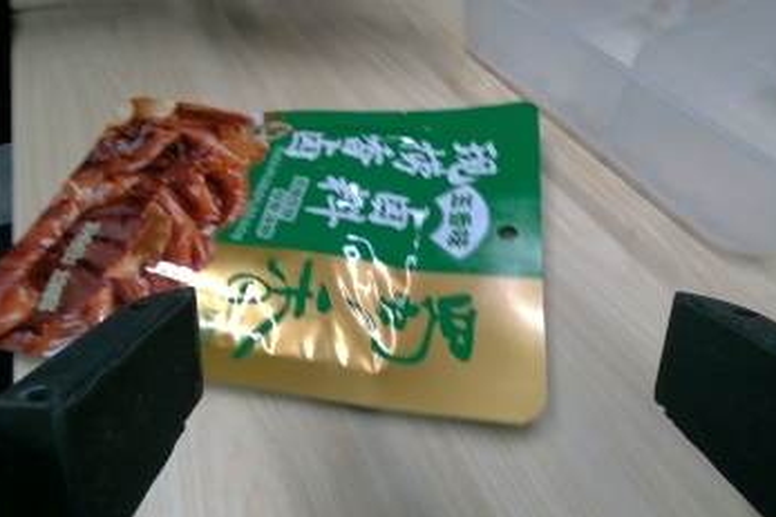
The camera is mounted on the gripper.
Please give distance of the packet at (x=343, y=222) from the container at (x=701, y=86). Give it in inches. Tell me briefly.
That's roughly 7.2 inches.
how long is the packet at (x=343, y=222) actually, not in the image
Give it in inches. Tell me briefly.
Roughly 8.9 inches.
